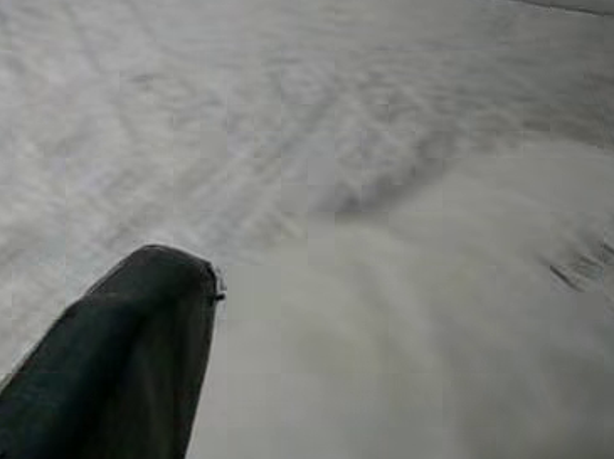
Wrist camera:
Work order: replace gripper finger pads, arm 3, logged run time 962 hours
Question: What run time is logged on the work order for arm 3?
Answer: The logged run time is 962 hours.

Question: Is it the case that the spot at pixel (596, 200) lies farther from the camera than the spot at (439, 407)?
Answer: Yep.

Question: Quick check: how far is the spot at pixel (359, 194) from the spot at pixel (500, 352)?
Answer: Approximately 0.409 m.

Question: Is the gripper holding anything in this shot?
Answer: Nothing visible in its grip

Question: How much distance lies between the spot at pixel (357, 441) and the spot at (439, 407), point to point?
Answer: Approximately 0.041 m.

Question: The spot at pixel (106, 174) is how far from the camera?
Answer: Approximately 0.731 m.

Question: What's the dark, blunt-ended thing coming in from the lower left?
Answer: Looks like a gripper finger

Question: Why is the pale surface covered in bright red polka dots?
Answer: It has no red polka dots; it's a plain greyish white with soft shading and faint streaks.

